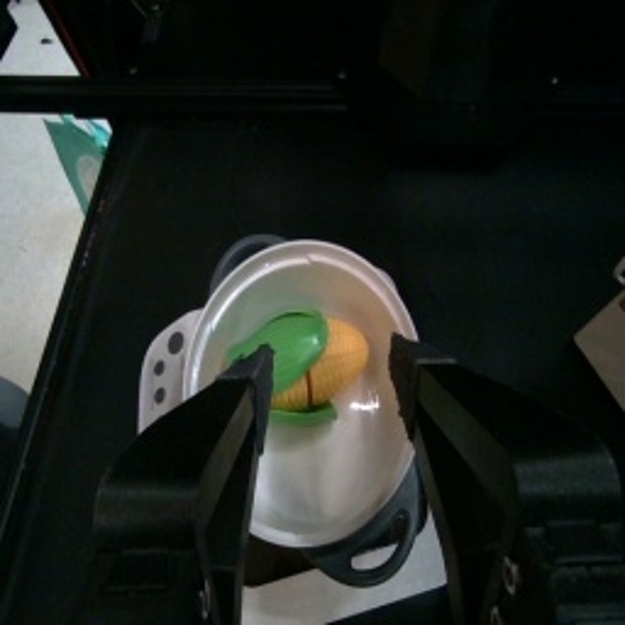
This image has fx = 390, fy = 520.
How far does the camera sit from pixel (457, 135) in centimeters? Round it.
Roughly 42 centimetres.

